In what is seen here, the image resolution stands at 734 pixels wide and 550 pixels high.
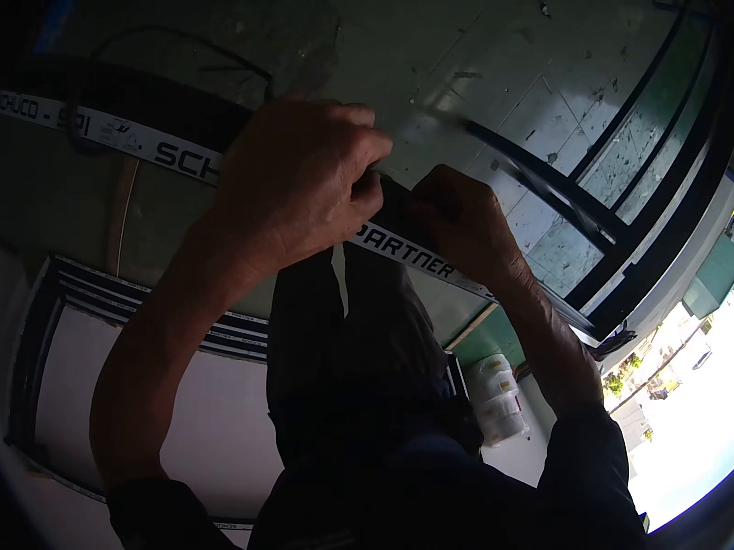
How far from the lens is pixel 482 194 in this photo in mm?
215

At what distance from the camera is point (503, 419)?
6.520ft

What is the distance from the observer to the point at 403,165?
1064 millimetres

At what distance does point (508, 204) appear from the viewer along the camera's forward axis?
130.0 centimetres

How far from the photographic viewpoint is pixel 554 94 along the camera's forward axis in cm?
89.1

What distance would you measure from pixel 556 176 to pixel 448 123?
503 millimetres

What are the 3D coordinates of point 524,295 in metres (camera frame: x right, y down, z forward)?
(0.139, 0.018, 0.221)

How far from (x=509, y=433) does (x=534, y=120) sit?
2391 mm

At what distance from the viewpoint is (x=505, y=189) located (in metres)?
1.237

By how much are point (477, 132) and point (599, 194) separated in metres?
1.187

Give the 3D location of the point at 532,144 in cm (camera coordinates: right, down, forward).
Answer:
(78.9, -63.8, 108.6)

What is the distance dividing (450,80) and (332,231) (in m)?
1.055

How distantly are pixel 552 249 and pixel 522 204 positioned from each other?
0.572 meters

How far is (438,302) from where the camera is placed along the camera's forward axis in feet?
6.582

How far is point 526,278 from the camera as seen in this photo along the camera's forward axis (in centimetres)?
22.0

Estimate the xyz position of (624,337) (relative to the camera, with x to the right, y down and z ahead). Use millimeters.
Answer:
(4645, 1149, 3426)

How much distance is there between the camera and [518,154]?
82.8 cm
